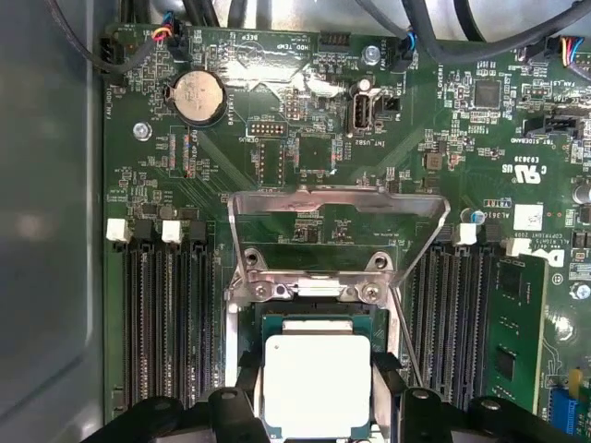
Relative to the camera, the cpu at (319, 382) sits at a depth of 0.143 m.
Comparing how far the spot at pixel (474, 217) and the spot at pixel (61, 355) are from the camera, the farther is the spot at pixel (474, 217).
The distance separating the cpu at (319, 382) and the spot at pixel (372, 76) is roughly 0.128 m.
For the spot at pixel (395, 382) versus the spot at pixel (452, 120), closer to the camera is the spot at pixel (395, 382).
